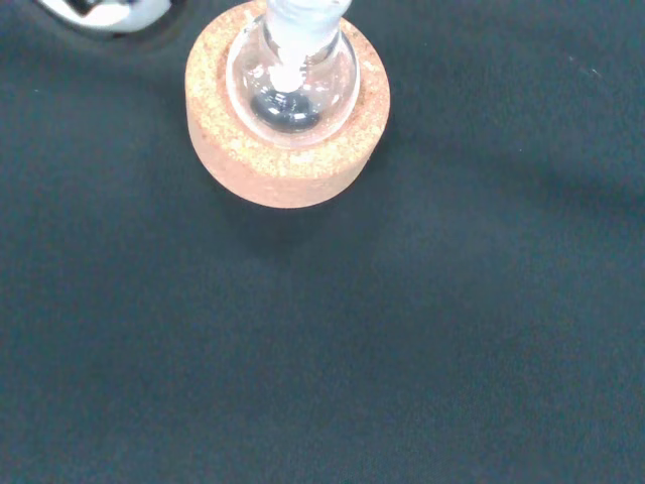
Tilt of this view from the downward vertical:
20°
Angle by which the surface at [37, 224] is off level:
0°
